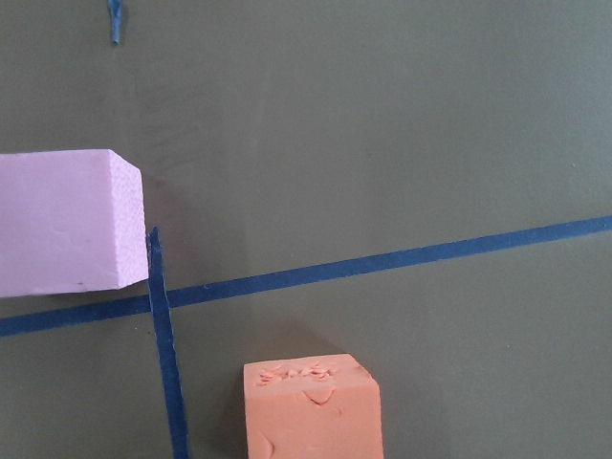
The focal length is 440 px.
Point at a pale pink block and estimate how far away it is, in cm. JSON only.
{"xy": [71, 205], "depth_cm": 18.5}
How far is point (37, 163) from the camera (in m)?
0.184
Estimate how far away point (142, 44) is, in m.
0.247
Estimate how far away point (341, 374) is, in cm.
21.8
